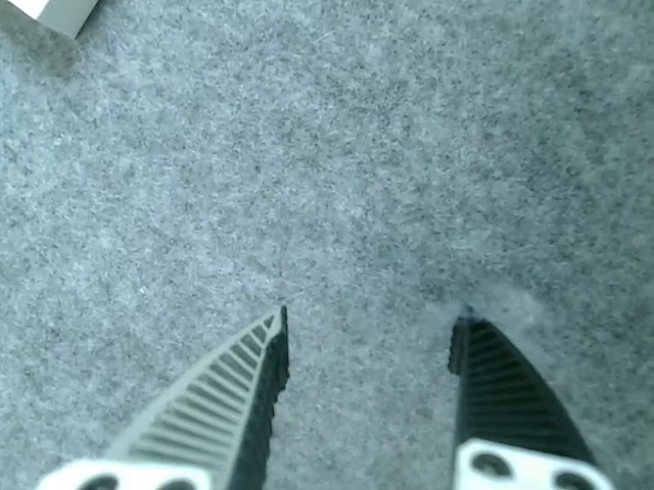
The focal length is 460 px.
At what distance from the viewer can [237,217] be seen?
0.577 ft

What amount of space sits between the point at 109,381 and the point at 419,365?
0.409ft

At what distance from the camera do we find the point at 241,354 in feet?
0.35

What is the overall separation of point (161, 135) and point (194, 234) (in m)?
0.04

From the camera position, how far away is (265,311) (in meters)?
0.18

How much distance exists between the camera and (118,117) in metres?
0.17

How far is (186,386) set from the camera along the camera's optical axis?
9.5 cm

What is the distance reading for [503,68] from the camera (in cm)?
16.2

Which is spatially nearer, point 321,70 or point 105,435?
point 321,70

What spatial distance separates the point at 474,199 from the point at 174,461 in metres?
0.13

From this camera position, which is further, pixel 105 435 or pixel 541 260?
pixel 105 435

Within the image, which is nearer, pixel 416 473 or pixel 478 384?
pixel 478 384

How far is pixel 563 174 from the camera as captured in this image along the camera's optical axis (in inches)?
6.54

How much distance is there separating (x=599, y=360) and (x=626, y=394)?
0.057 ft

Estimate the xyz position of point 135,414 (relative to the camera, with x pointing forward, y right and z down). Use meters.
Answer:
(0.189, -0.078, 0.069)

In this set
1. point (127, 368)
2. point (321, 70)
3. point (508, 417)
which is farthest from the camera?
point (127, 368)

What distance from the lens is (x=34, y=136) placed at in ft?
0.58

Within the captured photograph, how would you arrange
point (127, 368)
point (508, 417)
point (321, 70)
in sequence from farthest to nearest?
point (127, 368) > point (321, 70) > point (508, 417)

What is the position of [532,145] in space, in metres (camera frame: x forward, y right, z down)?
(0.165, 0.074, -0.036)

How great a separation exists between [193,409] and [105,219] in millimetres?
116

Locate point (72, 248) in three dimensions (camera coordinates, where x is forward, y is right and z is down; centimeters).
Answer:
(18.2, -9.9, 0.1)

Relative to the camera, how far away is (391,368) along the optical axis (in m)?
0.18

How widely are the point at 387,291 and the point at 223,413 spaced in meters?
0.10
